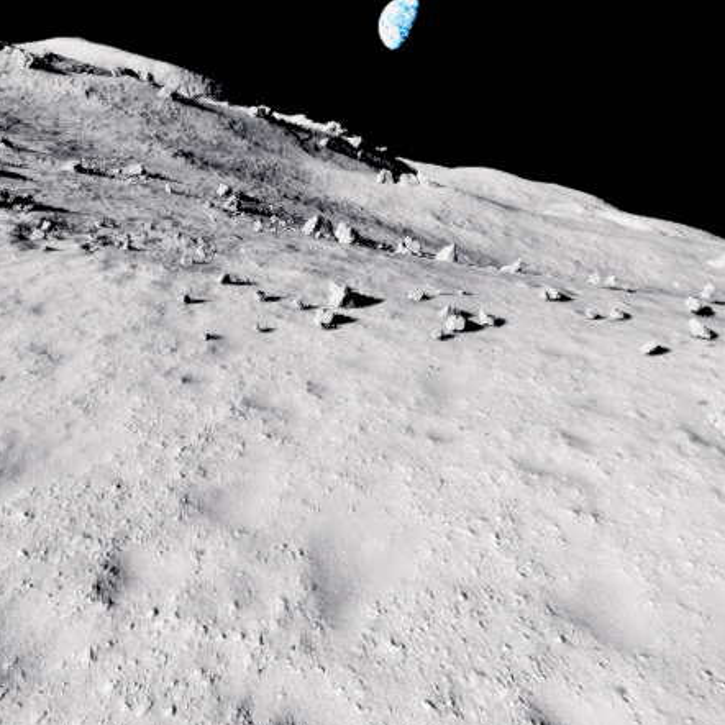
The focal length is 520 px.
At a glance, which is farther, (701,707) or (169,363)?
(169,363)

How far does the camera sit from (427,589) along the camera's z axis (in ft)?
17.5

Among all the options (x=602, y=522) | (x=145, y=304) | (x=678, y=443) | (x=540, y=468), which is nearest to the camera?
(x=602, y=522)

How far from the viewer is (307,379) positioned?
9.14 m

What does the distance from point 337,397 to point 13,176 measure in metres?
34.5

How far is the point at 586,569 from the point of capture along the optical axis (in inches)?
217

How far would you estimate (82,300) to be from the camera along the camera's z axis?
12.0m

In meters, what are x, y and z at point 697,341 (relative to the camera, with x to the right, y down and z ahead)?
(7.46, -0.46, 10.95)

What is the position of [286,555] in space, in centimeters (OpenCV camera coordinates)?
(-77, 200, 568)

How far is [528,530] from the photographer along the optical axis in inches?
237

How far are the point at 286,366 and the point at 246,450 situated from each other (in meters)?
2.58

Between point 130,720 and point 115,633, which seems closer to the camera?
point 130,720

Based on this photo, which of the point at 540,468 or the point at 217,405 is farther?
the point at 217,405

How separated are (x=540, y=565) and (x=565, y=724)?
1579mm

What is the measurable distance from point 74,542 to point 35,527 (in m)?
0.51

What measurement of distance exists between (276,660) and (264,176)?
3064 inches

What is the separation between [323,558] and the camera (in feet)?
18.5

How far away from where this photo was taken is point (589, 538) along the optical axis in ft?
19.3

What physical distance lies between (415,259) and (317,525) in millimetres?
17123

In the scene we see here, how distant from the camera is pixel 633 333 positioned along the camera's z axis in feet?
37.4

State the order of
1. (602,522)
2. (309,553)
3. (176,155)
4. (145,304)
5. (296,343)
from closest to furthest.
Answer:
1. (309,553)
2. (602,522)
3. (296,343)
4. (145,304)
5. (176,155)

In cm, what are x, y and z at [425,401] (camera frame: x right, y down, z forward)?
(106, 62, 856)

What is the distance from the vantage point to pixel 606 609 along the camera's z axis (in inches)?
200
